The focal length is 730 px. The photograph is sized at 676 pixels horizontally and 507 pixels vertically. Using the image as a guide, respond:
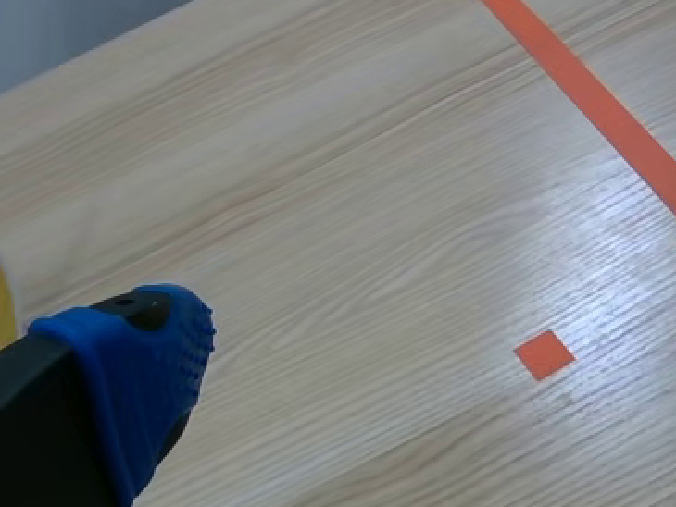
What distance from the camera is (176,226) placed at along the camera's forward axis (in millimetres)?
439

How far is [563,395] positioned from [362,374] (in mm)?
94

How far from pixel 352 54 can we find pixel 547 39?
0.12 m

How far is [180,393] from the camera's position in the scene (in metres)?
0.11

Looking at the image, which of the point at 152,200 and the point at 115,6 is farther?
the point at 115,6

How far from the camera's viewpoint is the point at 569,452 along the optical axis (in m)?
0.29

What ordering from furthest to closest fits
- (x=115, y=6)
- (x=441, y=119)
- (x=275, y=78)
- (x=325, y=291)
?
1. (x=115, y=6)
2. (x=275, y=78)
3. (x=441, y=119)
4. (x=325, y=291)

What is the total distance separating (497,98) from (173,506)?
27.6cm

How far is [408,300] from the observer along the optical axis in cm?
35.9

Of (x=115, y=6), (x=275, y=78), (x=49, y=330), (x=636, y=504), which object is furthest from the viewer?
(x=115, y=6)

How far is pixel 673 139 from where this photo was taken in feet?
1.19

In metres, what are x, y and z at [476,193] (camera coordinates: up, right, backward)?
(0.032, 0.074, -0.383)

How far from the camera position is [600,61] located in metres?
0.41

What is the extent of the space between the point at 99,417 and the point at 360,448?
0.805 feet

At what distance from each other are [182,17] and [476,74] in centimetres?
24.4

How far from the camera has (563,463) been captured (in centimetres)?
28.9

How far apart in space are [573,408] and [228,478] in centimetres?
15.9

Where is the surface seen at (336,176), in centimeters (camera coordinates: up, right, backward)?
(4.4, 0.0, -42.2)

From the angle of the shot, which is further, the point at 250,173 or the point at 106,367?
the point at 250,173

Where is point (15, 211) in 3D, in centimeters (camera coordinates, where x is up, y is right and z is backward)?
(2.6, -20.5, -49.2)

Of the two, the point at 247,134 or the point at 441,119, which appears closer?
the point at 441,119

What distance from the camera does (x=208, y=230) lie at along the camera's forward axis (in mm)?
429

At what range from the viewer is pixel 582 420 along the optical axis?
29.7 cm
